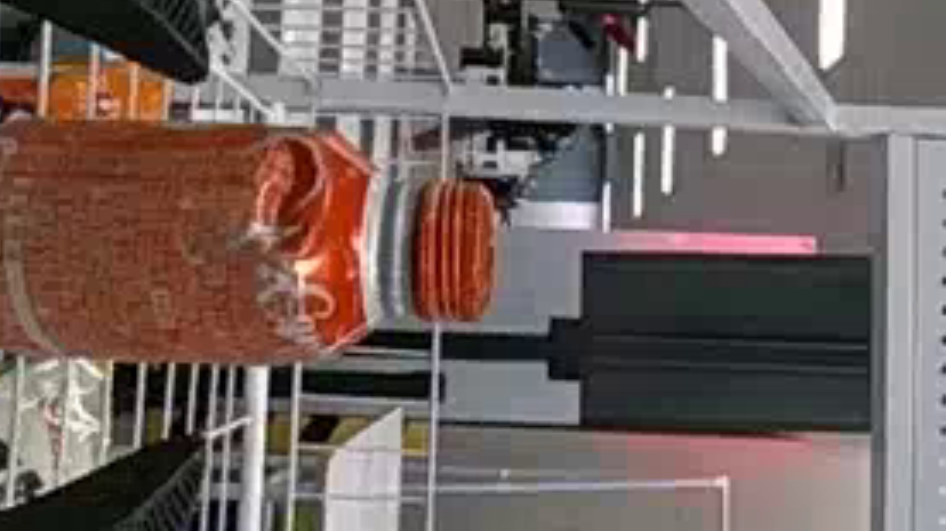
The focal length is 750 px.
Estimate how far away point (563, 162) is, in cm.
884.0
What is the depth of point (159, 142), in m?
0.180
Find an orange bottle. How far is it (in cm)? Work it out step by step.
Position in the image: (221, 244)
Edges: (216, 362), (223, 129)
Apparent size = √((223 - 216)² + (362 - 129)²) = 233 px
True size ≈ 5.8 cm
Depth = focal length × true size / apparent size = 750 × 5.8 / 233 = 18.7 cm
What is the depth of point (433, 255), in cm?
18.5
